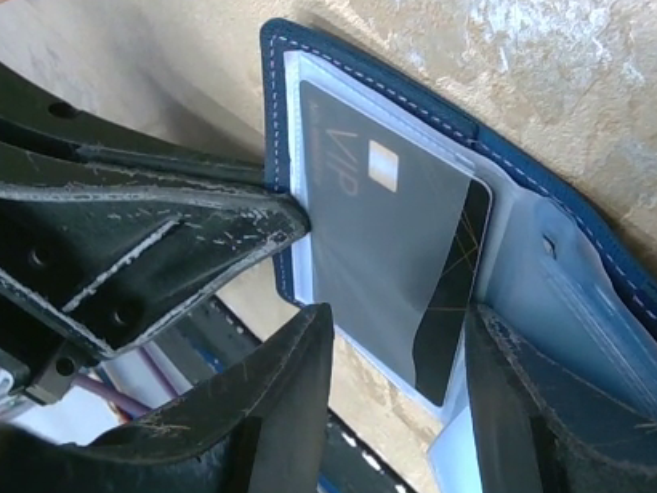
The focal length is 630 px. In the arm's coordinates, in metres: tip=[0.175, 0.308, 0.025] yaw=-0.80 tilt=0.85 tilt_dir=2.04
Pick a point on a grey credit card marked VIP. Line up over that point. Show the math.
Grey credit card marked VIP: at (398, 216)
Spot straight below the gripper: (429, 296)
Error right in the image ≈ -0.008 m
Error up in the image ≈ 0.020 m
Image right, in the arm's axes = (cos(yaw), sin(yaw)) = (cos(-0.80), sin(-0.80)) = (0.697, -0.717)
Image up, in the arm's axes = (-sin(yaw), cos(yaw)) = (0.717, 0.697)
Move = error right × image right + error up × image up = -0.008 × (0.697, -0.717) + 0.020 × (0.717, 0.697) = (0.009, 0.020) m
Goal = tip + move = (0.175, 0.308) + (0.009, 0.020) = (0.184, 0.328) m
Length of the move = √(0.009² + 0.020²) = 0.022 m
Lined up to begin with (within 0.02 m)? 0.022 ≥ 0.02, so no
